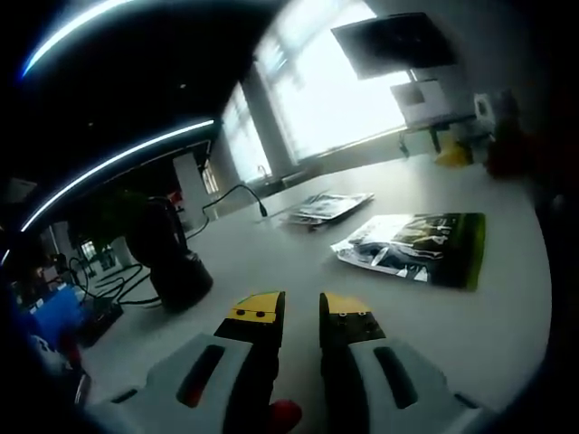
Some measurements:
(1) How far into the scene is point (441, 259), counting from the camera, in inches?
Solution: 5.0
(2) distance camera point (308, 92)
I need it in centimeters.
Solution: 164.9
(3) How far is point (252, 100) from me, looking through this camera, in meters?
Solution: 2.403
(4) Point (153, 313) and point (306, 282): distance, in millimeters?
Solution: 257
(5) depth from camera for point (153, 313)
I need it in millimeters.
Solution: 213
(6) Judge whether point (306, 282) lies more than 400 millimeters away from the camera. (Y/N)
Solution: N.
